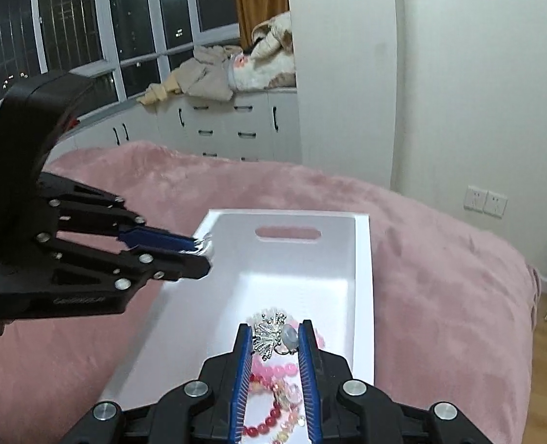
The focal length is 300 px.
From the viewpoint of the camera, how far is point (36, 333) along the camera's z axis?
1.095 feet

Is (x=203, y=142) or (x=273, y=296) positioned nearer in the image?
(x=273, y=296)

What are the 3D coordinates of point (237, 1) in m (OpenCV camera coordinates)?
(-0.258, -1.620, 1.729)

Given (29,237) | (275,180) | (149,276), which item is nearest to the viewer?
(29,237)

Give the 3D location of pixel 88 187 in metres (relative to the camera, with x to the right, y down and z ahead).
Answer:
(-0.135, -0.029, 0.190)

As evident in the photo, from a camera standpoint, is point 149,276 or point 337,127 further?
point 337,127

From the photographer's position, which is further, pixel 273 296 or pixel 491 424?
pixel 273 296

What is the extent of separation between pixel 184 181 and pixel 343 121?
642 millimetres

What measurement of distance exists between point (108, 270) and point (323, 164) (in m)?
1.103

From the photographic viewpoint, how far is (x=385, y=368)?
0.242 meters

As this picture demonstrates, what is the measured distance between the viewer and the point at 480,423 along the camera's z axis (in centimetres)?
16.5

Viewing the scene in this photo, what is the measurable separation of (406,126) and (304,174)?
25.74 inches

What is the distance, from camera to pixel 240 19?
5.952 feet

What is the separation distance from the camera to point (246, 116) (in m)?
1.662

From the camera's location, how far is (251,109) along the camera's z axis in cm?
161.5

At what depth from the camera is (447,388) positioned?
202 mm

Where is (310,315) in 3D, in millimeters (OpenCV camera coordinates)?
(43, 106, 329)

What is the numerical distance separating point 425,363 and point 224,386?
23.5cm

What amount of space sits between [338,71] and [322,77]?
66mm

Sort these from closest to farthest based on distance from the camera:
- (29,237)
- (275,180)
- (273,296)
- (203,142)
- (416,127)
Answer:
(29,237)
(273,296)
(275,180)
(416,127)
(203,142)

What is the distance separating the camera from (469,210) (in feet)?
3.314

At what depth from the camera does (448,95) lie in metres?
0.853

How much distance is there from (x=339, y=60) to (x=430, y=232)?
2.492ft
